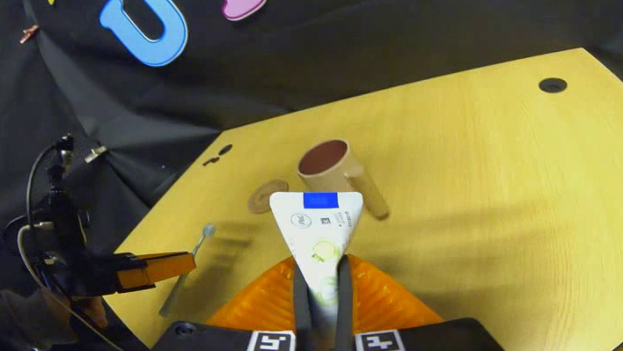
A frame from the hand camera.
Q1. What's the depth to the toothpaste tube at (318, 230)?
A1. 5.3 inches

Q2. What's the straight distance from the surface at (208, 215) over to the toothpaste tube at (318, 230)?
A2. 19.0 inches

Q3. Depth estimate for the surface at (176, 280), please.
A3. 16.6 inches

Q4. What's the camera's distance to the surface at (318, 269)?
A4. 4.8 inches

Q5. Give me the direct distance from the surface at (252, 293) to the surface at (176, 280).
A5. 16.0 inches

